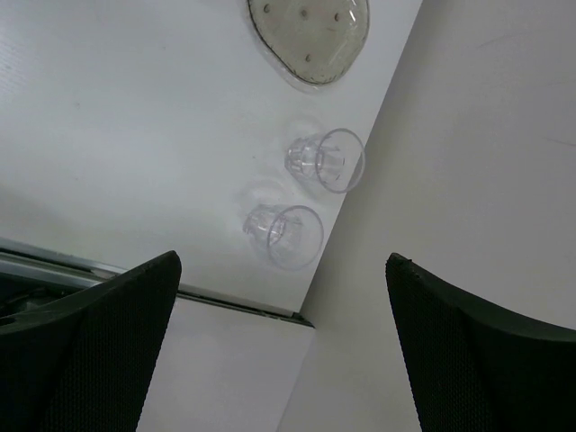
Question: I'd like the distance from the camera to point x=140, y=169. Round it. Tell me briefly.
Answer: Approximately 32 centimetres.

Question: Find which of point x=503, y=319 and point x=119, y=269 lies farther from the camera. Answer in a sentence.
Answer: The more distant is point x=119, y=269.

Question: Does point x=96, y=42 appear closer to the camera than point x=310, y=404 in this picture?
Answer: yes

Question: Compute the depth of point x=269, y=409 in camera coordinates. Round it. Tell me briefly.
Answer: Roughly 44 centimetres.

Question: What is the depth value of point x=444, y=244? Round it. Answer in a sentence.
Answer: Point x=444, y=244 sits about 35 centimetres away.

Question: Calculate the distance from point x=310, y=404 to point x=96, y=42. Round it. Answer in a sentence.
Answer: The distance is about 43 centimetres.

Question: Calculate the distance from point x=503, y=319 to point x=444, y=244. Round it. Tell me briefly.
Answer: Straight line: 29 centimetres.

